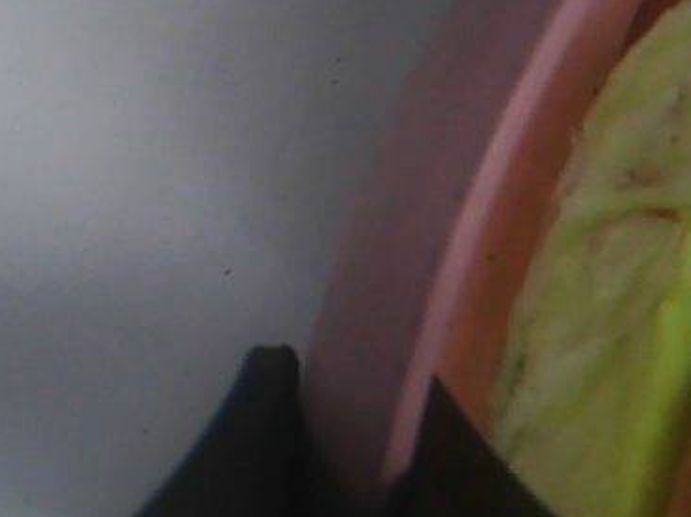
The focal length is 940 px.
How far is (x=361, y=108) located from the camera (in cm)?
25.6

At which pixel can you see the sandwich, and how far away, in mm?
(646, 280), 131 mm

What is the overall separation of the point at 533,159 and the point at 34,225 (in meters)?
0.135

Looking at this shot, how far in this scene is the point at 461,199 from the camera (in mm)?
86

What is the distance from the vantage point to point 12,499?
0.810ft

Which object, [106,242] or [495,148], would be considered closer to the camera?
[495,148]

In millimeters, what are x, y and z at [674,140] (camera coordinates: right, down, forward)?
(45, -16, 130)

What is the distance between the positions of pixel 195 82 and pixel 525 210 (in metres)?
0.121

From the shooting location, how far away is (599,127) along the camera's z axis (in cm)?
13.0

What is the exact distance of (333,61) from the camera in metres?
0.246

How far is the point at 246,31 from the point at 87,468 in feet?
0.403

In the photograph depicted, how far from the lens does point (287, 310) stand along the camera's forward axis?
270 mm

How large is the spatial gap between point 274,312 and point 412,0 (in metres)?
0.095

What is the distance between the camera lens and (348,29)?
24.4 cm

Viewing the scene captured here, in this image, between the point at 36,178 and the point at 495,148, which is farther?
the point at 36,178

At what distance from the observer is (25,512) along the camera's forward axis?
251 mm

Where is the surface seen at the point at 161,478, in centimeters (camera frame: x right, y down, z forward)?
(-5.2, 6.1, 27.0)

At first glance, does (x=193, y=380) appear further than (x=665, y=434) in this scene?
Yes
